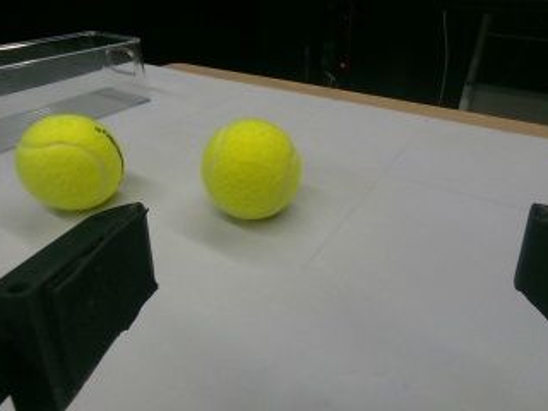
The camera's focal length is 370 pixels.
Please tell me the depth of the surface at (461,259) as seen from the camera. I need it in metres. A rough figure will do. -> It's 0.22 metres away.
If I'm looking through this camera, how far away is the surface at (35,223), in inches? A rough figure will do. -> About 10 inches.
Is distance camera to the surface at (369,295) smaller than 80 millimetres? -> no
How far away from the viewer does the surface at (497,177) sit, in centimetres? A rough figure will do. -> About 29 centimetres.
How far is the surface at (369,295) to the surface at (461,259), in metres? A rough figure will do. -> Estimated: 0.07 metres.
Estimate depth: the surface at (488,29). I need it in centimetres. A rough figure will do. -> I'd say 129 centimetres.
